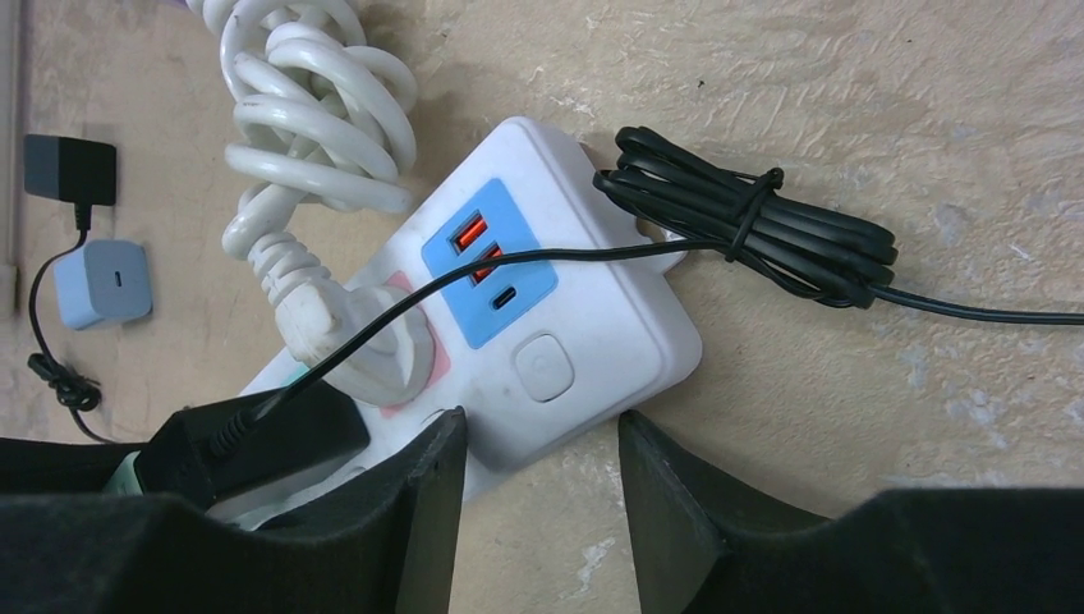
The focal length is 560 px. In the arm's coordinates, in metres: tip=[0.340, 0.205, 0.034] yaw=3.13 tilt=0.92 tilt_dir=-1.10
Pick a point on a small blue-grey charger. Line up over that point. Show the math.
Small blue-grey charger: pixel (100, 275)
Where the gripper would land: (545, 413)
Gap right in the picture ≈ -0.269 m
Gap up in the picture ≈ 0.042 m
Picture right, in the arm's axes = (cos(yaw), sin(yaw)) = (cos(3.13), sin(3.13)) = (-1.000, 0.012)
Picture up, in the arm's axes = (-sin(yaw), cos(yaw)) = (-0.012, -1.000)
Move = gap right * picture right + gap up * picture up = -0.269 * (-1.000, 0.012) + 0.042 * (-0.012, -1.000) = (0.268, -0.045) m
New position = tip + move = (0.340, 0.205) + (0.268, -0.045) = (0.608, 0.160) m
Length of the move = sqrt(0.268^2 + (-0.045)^2) = 0.272 m
Already lined up (within 0.02 m)? 0.272 >= 0.02, so no
